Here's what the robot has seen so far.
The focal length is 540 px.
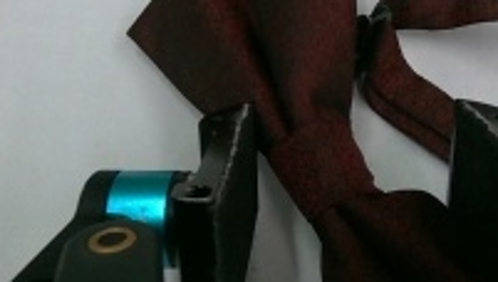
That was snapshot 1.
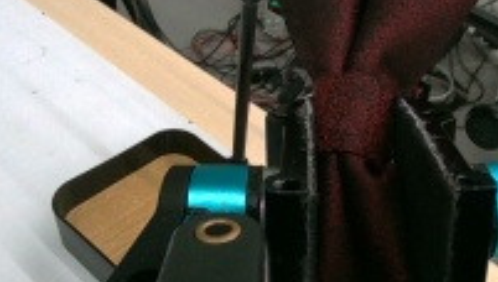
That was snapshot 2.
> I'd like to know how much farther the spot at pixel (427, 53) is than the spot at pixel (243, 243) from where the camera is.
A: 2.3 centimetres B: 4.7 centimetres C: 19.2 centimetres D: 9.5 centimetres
B
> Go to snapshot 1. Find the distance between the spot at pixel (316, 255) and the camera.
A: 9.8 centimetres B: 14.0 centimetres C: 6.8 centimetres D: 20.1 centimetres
A
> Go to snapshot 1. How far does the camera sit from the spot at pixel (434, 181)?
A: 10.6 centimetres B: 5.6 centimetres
A
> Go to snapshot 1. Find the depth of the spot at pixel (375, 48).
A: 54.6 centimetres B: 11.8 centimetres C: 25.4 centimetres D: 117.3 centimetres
B
